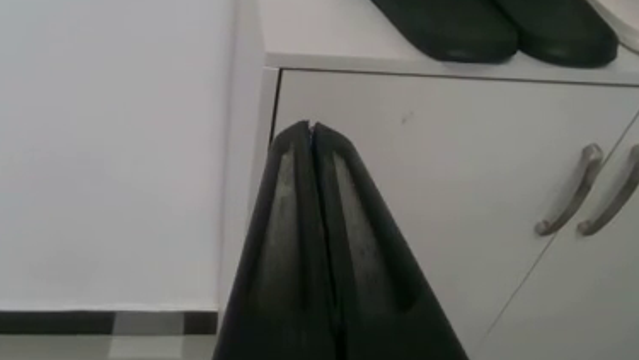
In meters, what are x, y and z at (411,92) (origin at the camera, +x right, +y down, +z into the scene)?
(0.049, -0.047, 0.308)

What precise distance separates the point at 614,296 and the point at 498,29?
31.8 cm

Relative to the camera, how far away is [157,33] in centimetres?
54.3

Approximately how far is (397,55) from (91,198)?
518 mm

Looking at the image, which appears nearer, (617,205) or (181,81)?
(617,205)

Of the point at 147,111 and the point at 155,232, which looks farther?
the point at 155,232

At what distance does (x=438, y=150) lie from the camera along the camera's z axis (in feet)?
1.130

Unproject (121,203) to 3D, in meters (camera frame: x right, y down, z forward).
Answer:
(-0.255, 0.031, 0.696)

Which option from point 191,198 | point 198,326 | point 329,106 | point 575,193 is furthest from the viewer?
point 198,326

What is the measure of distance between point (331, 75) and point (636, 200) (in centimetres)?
26.4

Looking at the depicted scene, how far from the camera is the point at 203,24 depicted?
54.3 centimetres

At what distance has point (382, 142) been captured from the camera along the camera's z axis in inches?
12.95

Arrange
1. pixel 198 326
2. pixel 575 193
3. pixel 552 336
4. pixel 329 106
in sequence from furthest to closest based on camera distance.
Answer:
pixel 198 326
pixel 552 336
pixel 575 193
pixel 329 106

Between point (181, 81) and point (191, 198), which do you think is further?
point (191, 198)

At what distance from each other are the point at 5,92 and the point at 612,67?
553 millimetres

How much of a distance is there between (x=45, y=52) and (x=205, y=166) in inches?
8.82

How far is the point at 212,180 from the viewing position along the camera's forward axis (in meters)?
0.690

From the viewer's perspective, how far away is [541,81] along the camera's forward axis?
322 millimetres

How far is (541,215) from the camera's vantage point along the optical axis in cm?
41.3

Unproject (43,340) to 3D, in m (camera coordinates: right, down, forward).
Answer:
(-0.441, 0.256, 0.852)

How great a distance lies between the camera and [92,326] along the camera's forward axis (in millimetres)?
864

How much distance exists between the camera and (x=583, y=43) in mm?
320

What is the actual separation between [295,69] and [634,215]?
298mm
